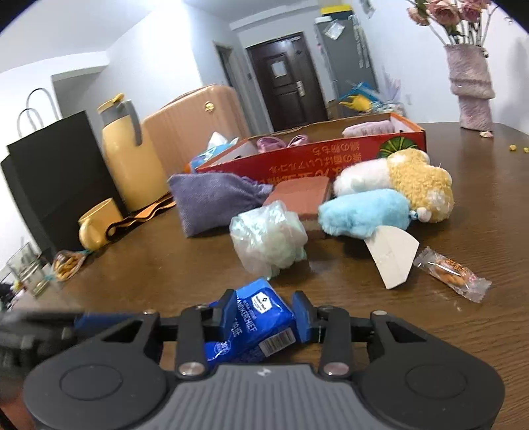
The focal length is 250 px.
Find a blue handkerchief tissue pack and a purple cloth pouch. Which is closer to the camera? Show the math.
Blue handkerchief tissue pack: pixel (254, 321), depth ≈ 13.0 cm
Purple cloth pouch: pixel (211, 201), depth ≈ 29.2 cm
Depths: 13.0 < 29.2
Answer: blue handkerchief tissue pack
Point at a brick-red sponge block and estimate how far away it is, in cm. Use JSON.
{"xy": [297, 195], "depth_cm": 26.8}
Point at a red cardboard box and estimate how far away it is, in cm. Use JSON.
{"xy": [330, 155], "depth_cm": 28.3}
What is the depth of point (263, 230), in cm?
18.5
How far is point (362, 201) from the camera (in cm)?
18.8
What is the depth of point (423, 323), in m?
0.13
